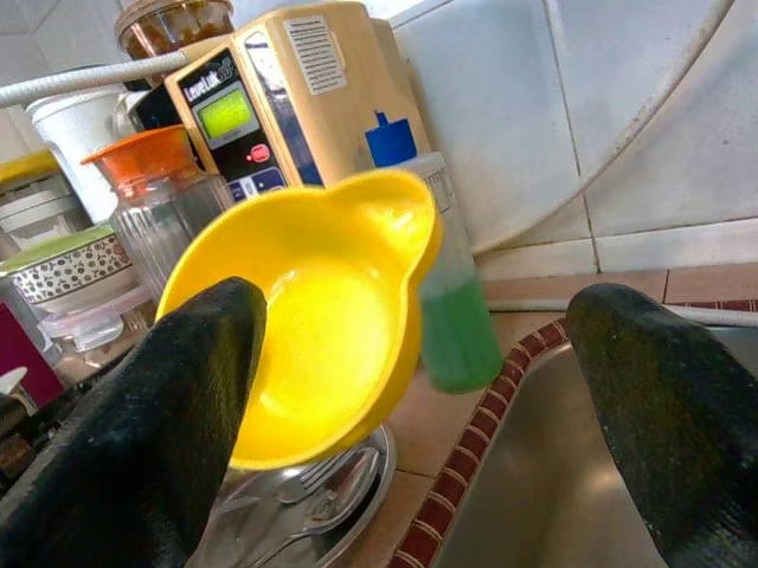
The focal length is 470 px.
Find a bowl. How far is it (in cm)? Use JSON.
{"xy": [338, 257], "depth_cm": 21.5}
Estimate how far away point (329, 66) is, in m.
0.334
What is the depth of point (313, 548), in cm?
25.6
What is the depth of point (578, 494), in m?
0.391
